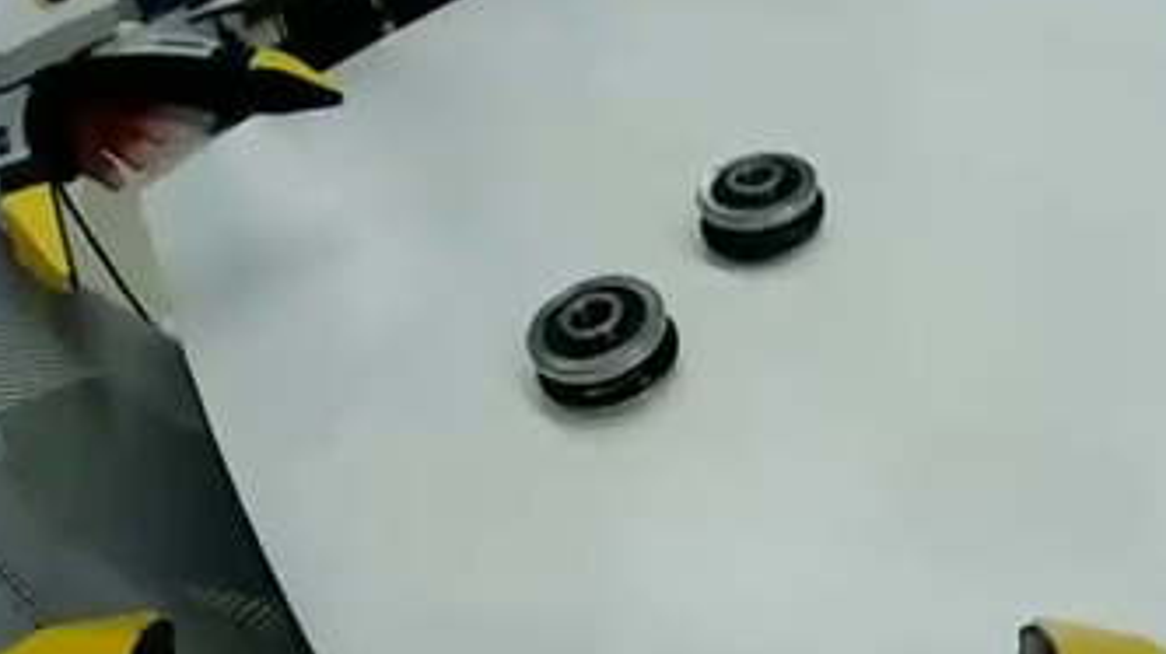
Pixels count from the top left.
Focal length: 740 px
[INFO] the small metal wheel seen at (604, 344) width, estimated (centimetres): 4.0
